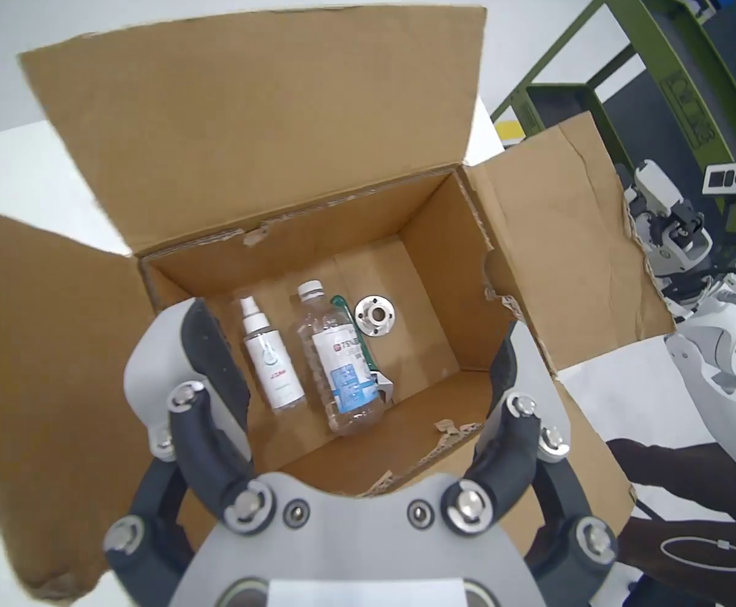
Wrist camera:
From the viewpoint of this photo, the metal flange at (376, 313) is 0.401 metres away.
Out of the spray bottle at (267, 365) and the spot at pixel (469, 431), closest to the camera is the spot at pixel (469, 431).
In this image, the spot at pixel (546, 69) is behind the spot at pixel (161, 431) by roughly 1.620 metres.
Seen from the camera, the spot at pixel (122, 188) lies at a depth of 0.177 metres.
